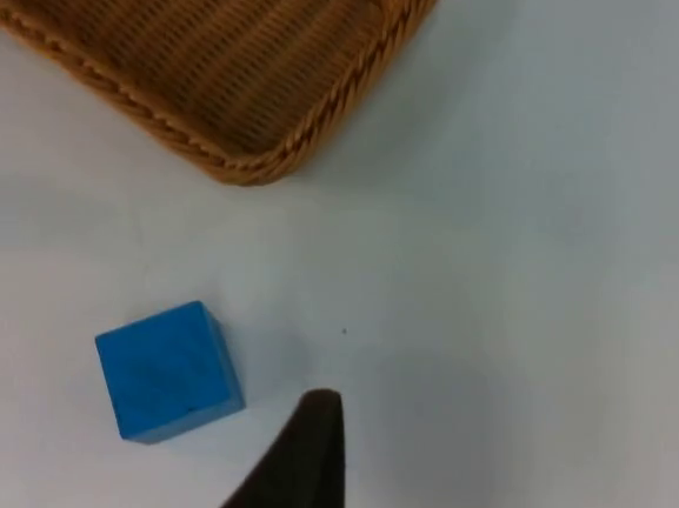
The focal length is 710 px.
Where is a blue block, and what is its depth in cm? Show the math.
Position in the image: (171, 379)
Edge pixels: (148, 318), (187, 430)
Span in the image = √((187 - 148)² + (430 - 318)²) = 119 px
True span ≈ 5.9 cm
Depth = focal length · true span / span in the image = 710 · 5.9 / 119 = 35.2 cm
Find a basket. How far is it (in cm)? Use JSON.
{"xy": [237, 49], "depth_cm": 42.7}
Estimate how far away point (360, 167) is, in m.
0.417
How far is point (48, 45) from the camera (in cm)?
37.1
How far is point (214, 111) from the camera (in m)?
0.413
